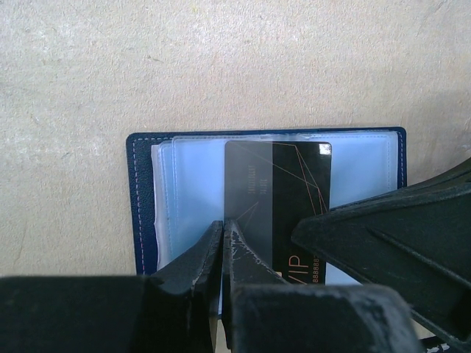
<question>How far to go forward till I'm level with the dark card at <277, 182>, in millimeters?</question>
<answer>20</answer>
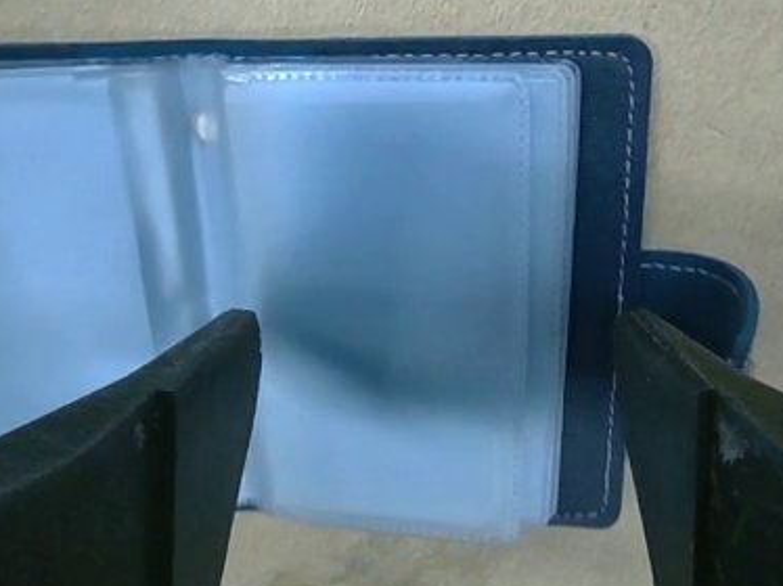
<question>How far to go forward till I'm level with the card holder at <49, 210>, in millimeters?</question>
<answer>20</answer>
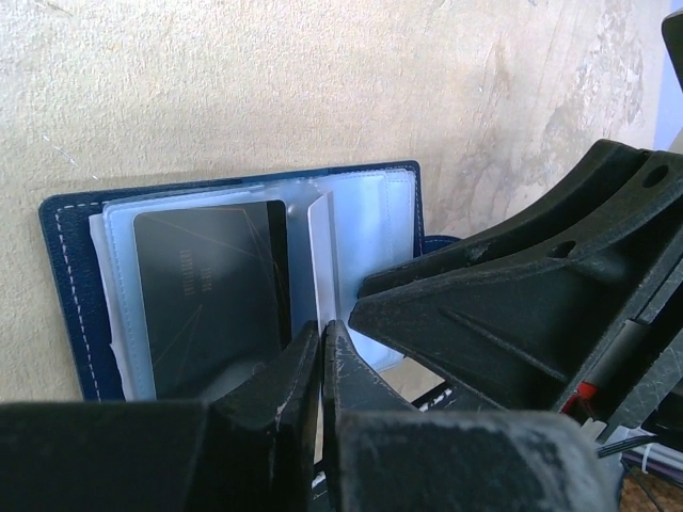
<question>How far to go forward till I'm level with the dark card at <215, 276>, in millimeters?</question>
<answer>9</answer>
